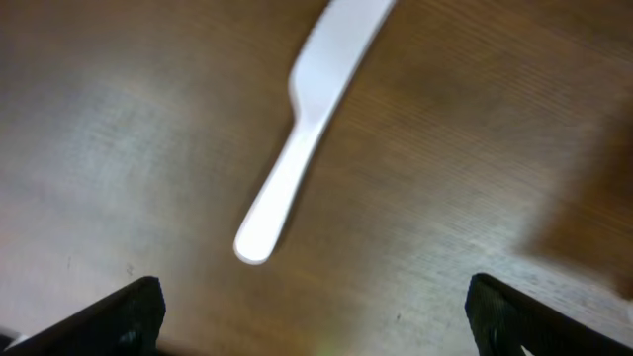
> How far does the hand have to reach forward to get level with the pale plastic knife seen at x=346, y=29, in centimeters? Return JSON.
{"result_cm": 6.8}
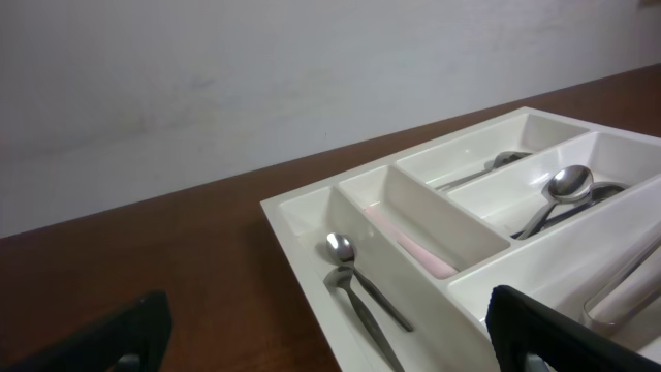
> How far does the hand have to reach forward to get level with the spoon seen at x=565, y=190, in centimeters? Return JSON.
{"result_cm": 26.7}
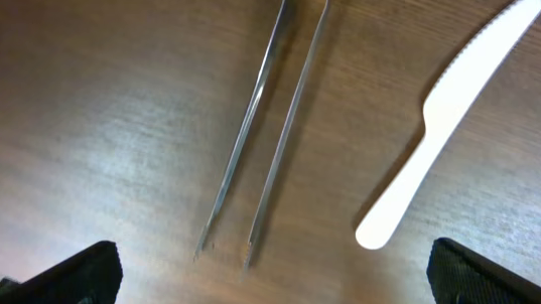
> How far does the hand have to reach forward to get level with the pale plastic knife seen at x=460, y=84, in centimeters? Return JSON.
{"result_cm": 10.0}
